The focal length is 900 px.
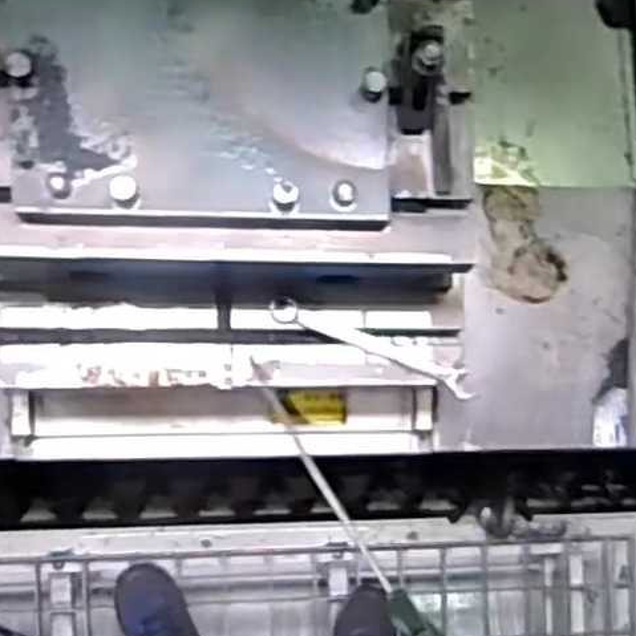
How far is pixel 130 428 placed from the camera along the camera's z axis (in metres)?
1.296

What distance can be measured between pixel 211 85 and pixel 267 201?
131mm

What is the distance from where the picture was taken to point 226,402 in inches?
49.80

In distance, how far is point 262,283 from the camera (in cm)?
114.5

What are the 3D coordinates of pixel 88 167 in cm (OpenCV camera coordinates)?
(-23.2, -14.6, 99.1)

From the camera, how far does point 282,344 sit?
45.35 inches

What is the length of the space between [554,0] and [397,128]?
485 millimetres

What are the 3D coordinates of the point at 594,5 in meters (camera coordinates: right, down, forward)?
(0.398, -0.436, 1.363)

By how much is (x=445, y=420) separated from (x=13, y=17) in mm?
708

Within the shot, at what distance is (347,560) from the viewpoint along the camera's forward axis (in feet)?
4.419

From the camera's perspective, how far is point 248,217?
1.016 metres

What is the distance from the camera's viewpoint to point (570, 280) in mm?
1311

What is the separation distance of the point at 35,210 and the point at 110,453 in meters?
0.431

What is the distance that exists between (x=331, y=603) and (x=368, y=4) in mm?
822

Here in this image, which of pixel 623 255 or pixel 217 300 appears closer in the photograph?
pixel 217 300

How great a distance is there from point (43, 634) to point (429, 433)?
0.640 m

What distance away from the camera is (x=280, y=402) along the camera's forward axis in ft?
4.138

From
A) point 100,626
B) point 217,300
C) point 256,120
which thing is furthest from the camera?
point 100,626

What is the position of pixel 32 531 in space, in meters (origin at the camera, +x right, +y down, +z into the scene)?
(-0.521, 0.394, 1.649)

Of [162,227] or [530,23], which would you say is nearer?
[162,227]

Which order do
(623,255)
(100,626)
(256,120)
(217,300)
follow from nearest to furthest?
1. (256,120)
2. (217,300)
3. (623,255)
4. (100,626)

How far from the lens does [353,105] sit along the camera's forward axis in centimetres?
101.8

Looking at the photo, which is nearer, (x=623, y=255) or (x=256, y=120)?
(x=256, y=120)
